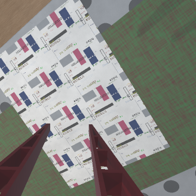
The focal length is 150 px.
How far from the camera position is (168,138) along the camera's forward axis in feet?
0.925

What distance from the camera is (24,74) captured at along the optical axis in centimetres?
25.5

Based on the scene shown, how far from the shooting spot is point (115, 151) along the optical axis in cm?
29.3

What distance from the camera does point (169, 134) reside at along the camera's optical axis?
0.919 ft

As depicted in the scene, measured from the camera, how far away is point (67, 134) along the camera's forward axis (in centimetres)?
28.7

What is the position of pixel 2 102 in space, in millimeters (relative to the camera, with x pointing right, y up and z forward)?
(-190, -9, 273)

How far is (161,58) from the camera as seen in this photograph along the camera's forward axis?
244 millimetres

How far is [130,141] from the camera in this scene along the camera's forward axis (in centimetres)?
28.6

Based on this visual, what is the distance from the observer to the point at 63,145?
0.964 feet

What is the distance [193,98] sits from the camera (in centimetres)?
26.1
